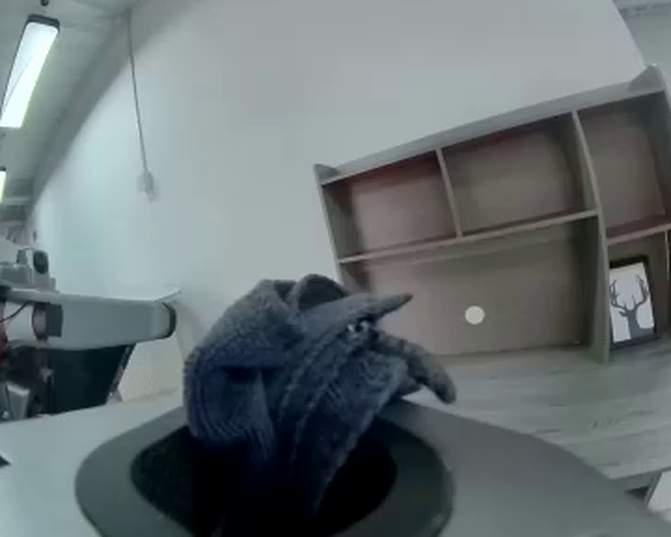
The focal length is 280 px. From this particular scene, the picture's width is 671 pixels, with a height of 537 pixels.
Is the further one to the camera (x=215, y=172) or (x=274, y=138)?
(x=215, y=172)

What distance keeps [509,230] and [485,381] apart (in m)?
0.362

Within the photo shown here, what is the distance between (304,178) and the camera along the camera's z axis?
905 mm

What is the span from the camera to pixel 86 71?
1.419 meters

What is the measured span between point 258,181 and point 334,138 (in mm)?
332

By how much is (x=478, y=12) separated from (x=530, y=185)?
499 mm

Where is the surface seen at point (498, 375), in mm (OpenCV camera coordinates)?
(413, 268, 669)

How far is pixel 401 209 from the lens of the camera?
2.632 ft

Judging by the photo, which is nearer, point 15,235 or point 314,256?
point 314,256

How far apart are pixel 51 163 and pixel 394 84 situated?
3584mm

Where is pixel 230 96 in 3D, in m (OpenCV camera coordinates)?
(-0.402, -0.694, 0.952)

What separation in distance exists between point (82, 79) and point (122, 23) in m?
0.772

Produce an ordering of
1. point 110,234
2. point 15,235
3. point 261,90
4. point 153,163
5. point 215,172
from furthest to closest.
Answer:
point 15,235 → point 110,234 → point 153,163 → point 215,172 → point 261,90

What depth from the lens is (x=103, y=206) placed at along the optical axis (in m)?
1.530

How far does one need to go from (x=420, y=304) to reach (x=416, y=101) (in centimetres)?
57.9

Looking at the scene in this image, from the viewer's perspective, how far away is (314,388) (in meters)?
0.074

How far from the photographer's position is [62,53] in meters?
1.107

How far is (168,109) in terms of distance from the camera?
110.1 cm

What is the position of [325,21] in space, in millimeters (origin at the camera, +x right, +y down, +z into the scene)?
(1, -819, 749)

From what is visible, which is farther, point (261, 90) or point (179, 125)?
point (179, 125)

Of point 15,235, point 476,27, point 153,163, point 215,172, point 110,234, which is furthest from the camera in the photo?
point 15,235

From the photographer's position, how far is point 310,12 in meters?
0.755

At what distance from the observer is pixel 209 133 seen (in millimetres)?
1029
